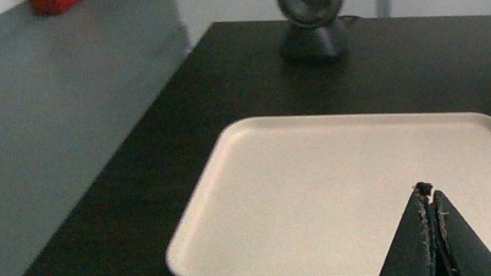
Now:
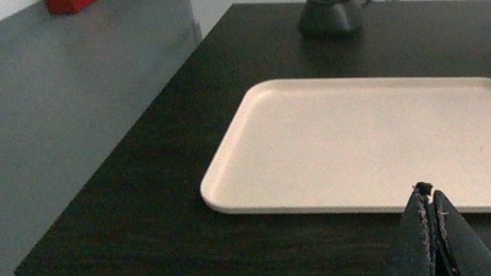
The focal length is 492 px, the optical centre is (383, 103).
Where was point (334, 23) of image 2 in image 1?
[318, 48]
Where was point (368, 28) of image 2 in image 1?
[353, 52]
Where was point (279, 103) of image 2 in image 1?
[256, 145]
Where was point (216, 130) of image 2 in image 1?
[189, 177]
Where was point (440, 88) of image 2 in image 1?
[428, 125]
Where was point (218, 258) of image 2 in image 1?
out of view
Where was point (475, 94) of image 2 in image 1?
[466, 132]
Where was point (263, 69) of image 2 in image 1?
[243, 98]
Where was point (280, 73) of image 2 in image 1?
[259, 107]
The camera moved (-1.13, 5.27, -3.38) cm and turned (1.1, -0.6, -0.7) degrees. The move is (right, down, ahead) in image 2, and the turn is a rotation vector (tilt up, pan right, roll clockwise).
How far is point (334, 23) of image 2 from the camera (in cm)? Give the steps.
Match in image 1: (318, 48)
Lens distortion: small
With the camera's turn undone = (318, 48) rotated by (-1.1, 0.6, 0.7) degrees = (324, 57)
Disparity in y = 57 − 23 = 34 px
Pixels from centre = 57 − 103 = -46 px
Depth = (focal length × move down − pixels from centre × move ahead) / disparity = (492 × 5.27 − (-46) × (-3.38)) / 34 = (2592.84 − 155.48) / 34 = 2437.36 / 34 = 71.7 cm
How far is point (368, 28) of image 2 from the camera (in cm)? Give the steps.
Match in image 1: (353, 52)
Lens distortion: small
With the camera's turn undone = (353, 52) rotated by (-1.1, 0.6, 0.7) degrees = (359, 61)
Disparity in y = 61 − 28 = 33 px
Pixels from centre = 61 − 103 = -42 px
Depth = (focal length × move down − pixels from centre × move ahead) / disparity = (492 × 5.27 − (-42) × (-3.38)) / 33 = (2592.84 − 141.96) / 33 = 2450.88 / 33 = 74.3 cm
